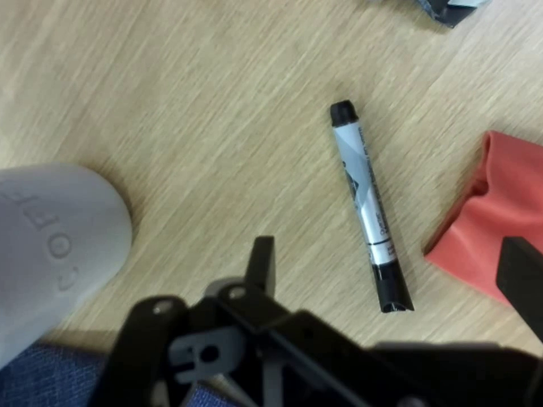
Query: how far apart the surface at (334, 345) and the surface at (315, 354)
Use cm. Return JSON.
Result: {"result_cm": 0.5}
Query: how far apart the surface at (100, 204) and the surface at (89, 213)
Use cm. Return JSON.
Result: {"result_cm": 1.4}
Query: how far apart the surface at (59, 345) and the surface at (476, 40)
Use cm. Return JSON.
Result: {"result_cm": 34.0}
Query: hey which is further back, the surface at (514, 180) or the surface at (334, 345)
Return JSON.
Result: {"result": "surface at (514, 180)"}
